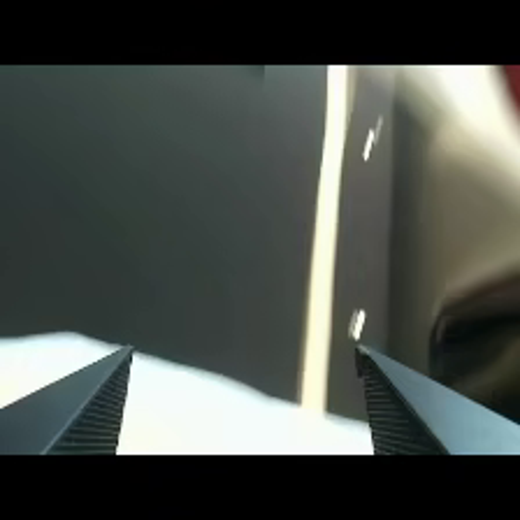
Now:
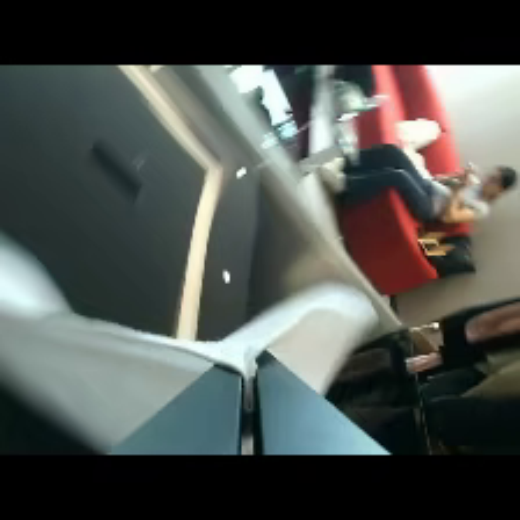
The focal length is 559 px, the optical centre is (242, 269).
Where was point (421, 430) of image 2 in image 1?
out of view
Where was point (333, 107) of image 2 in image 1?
out of view
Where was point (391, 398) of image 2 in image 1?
out of view
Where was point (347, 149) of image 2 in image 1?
out of view
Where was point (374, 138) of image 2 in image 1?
out of view
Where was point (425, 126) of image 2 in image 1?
out of view
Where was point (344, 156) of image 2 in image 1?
out of view
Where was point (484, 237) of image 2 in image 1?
out of view
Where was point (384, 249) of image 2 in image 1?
out of view
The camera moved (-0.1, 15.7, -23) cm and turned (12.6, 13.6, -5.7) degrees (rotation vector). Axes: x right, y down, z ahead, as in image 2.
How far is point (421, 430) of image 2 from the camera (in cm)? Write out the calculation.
Same point in image 1: out of view, so can't triangulate
Estimated depth ≈ 128.7 cm
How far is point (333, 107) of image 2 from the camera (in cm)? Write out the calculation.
Same point in image 1: out of view, so can't triangulate
Estimated depth ≈ 272.6 cm
